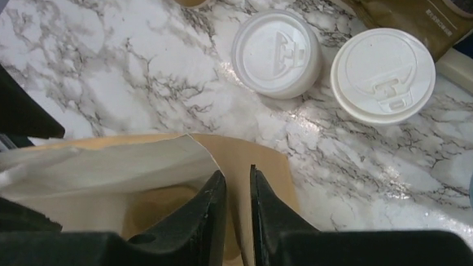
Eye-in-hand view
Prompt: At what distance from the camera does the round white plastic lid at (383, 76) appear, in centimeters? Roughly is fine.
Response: approx. 28 cm

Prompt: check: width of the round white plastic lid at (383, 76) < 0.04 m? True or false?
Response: false

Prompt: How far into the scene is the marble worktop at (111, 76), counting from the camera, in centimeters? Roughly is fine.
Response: approx. 47 cm

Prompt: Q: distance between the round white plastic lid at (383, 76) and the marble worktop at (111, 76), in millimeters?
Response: approx. 377 mm

